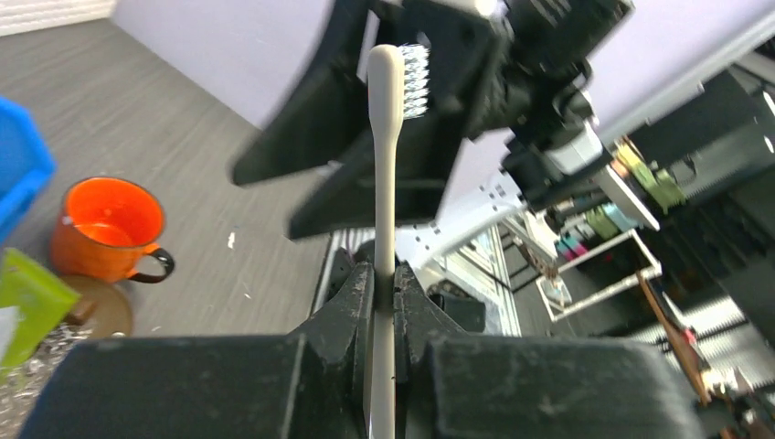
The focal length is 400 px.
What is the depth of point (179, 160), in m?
0.597
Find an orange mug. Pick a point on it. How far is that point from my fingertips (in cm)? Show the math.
Where the fingertips would meet: at (380, 269), depth ≈ 14.9 cm
Orange mug: at (109, 229), depth ≈ 45.8 cm
Forward = object depth - fingertip depth = 45.8 - 14.9 = 30.9 cm
Right of the fingertips ≈ -32.3 cm
Down from the fingertips ≈ -1.0 cm
Distance = √(forward² + right² + down²) = √(30.9² + (-32.3)² + (-1.0)²) = 44.7 cm
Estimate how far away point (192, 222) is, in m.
0.550
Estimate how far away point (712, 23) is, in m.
0.649
